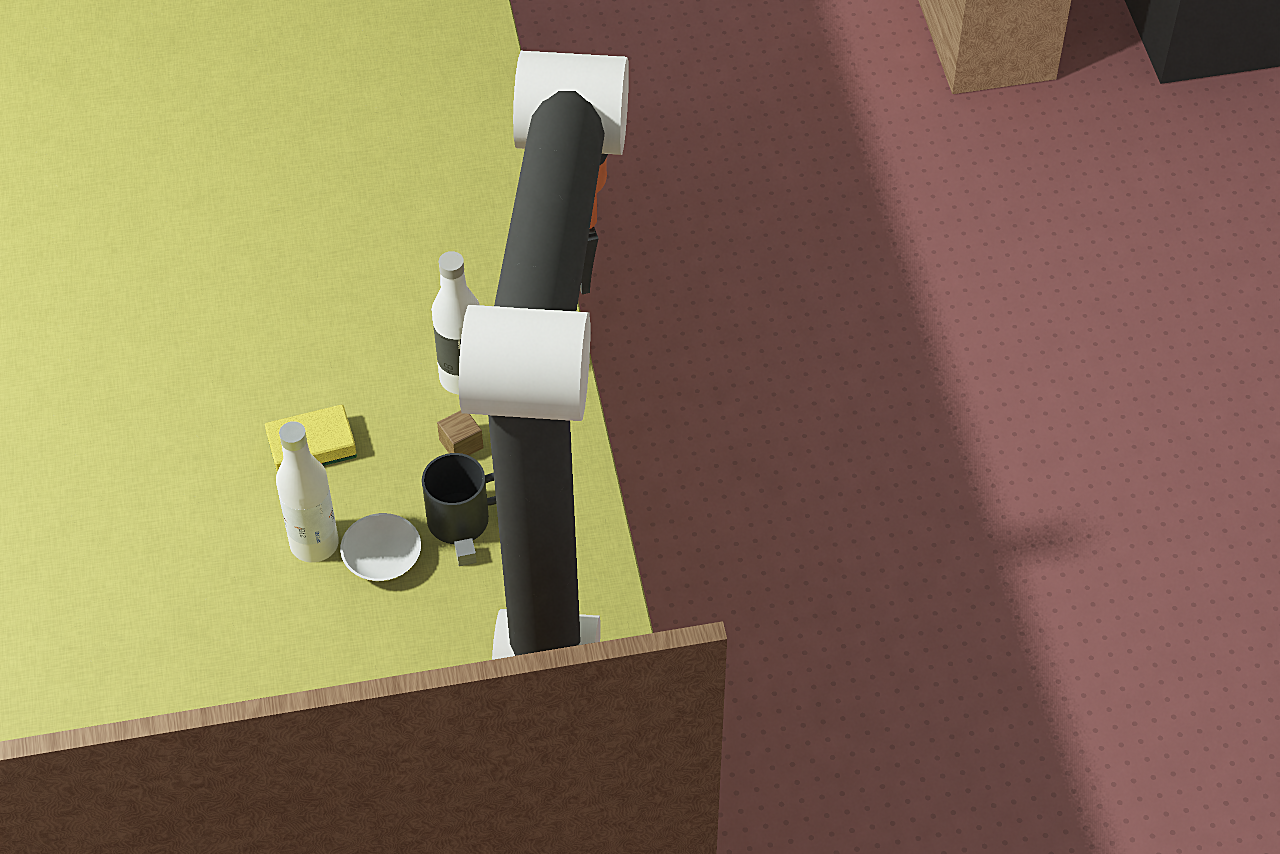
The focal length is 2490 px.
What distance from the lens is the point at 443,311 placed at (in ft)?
10.031

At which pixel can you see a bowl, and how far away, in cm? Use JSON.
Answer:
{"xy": [380, 547], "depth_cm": 303.8}

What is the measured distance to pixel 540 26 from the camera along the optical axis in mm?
4476

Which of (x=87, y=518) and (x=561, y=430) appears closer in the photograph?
(x=561, y=430)

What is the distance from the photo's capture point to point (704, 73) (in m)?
4.408

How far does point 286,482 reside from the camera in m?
2.911

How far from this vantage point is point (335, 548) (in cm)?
303.8

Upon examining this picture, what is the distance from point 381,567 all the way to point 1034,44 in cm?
182.7

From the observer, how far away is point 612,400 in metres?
3.989

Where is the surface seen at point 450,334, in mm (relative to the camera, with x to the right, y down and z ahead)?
(-234, -114, 3078)

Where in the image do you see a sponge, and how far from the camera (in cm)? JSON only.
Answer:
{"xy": [320, 434], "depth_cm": 310.5}

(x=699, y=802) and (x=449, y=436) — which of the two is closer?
(x=699, y=802)

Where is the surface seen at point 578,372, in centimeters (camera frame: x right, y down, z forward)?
(-5.6, -5.0, 226.9)

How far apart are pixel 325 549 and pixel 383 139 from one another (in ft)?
2.250

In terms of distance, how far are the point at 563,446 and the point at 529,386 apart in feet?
0.446

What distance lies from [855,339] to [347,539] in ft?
4.209

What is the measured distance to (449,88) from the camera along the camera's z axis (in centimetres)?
349.0

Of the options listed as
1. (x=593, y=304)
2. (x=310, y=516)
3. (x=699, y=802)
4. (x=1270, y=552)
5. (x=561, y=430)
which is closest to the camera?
(x=561, y=430)

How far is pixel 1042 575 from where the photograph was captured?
3.794 m
